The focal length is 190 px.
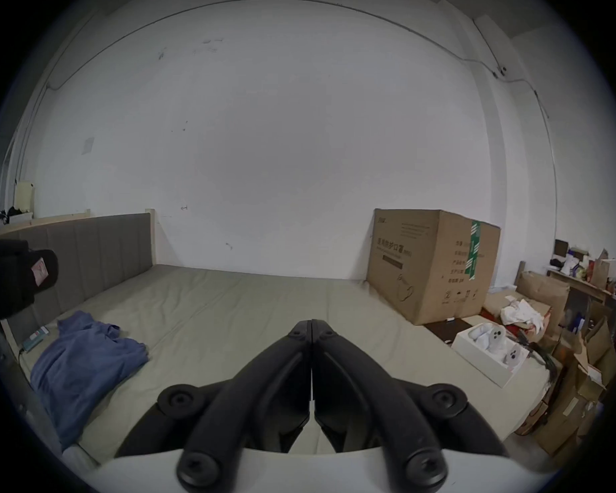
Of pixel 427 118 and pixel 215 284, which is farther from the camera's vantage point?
pixel 427 118

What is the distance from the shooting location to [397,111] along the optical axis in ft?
3.438

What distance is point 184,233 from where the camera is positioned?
1.070 meters

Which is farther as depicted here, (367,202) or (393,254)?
(367,202)

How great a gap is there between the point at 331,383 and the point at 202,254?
124.6cm

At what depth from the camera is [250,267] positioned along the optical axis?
3.796 feet

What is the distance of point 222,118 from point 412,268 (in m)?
1.395

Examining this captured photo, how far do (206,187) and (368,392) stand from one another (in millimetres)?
1258

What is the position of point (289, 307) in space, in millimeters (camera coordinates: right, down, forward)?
(-80, 261, 784)

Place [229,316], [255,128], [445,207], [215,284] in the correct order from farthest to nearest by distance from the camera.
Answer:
[445,207] > [255,128] > [215,284] > [229,316]

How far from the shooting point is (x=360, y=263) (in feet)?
4.074

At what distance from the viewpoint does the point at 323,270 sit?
121.5 cm

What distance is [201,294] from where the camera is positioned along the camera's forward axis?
77.1cm

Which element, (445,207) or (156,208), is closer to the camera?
(156,208)

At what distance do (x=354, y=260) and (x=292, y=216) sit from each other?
0.495 meters

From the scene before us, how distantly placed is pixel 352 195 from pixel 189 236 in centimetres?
108.6

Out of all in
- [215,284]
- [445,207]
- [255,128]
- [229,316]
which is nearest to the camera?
[229,316]

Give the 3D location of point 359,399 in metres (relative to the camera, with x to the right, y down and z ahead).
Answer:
(0.018, 0.053, 0.051)

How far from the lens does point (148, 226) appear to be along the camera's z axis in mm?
954

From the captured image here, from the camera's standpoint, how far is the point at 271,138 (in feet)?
3.389

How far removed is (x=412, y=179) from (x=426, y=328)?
3.252ft

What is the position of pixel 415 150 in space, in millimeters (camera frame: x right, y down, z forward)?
(776, -690, 1114)

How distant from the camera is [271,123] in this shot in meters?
1.011
